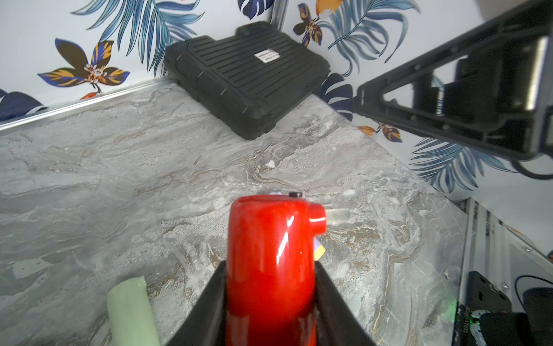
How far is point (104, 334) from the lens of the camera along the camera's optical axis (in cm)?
21.7

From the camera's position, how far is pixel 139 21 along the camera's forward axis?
36.9 cm

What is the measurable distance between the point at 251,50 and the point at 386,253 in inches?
20.05

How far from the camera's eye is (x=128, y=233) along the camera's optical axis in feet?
0.895

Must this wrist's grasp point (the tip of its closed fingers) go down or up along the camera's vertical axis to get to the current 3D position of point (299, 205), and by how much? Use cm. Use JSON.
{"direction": "up", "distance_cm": 3.5}

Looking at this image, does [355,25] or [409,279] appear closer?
[409,279]

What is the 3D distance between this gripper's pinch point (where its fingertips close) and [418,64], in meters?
0.146

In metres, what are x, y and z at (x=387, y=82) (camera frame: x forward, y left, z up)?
(0.130, -0.078, 0.051)

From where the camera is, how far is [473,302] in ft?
1.093

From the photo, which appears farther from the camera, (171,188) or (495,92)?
(171,188)

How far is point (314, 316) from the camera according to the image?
0.073 metres

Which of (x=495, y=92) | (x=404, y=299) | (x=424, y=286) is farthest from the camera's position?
(x=424, y=286)

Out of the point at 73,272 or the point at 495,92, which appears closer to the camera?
the point at 495,92

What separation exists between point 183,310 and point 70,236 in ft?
0.579

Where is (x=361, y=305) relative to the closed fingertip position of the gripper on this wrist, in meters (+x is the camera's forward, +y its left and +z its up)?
(0.203, -0.137, -0.155)

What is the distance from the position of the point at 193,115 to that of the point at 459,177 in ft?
2.184

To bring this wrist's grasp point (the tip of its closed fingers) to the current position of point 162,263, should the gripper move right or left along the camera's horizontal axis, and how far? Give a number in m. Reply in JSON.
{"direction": "left", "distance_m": 0.150}

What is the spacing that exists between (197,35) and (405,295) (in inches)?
25.32

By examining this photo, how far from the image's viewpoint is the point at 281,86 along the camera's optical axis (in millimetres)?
427

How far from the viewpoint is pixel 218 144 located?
0.396 metres

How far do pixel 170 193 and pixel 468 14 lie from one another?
627 mm

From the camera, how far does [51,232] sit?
252 mm

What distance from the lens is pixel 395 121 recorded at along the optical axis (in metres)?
0.135

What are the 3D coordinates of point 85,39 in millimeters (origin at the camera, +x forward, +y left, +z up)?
(335, 326, 201)

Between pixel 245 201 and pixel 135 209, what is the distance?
0.974 ft

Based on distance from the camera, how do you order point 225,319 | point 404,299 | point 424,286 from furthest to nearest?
point 424,286 > point 404,299 > point 225,319

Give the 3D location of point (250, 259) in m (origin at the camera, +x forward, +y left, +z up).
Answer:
(0.067, 0.008, -0.031)
